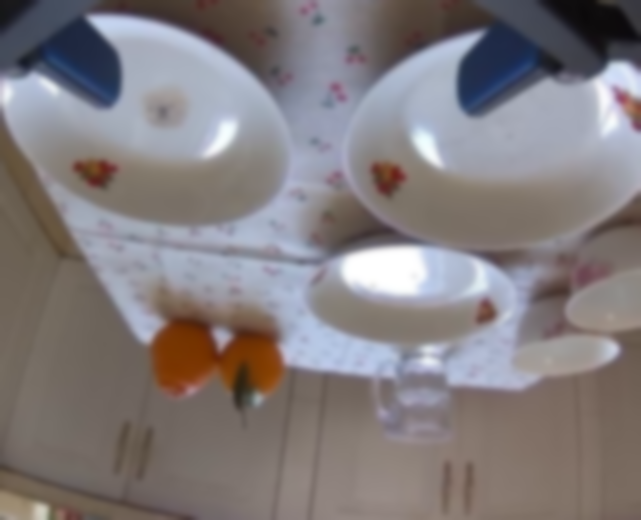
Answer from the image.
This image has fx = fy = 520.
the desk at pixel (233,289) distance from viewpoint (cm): 51.9
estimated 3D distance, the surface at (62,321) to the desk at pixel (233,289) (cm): 108.4
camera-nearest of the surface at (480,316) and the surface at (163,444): surface at (480,316)
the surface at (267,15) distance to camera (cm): 23.8
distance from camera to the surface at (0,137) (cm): 104.7
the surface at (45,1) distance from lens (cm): 5.7
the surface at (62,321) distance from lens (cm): 137.2
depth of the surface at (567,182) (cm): 30.5
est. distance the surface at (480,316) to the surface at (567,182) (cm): 18.7
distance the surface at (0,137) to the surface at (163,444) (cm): 86.5
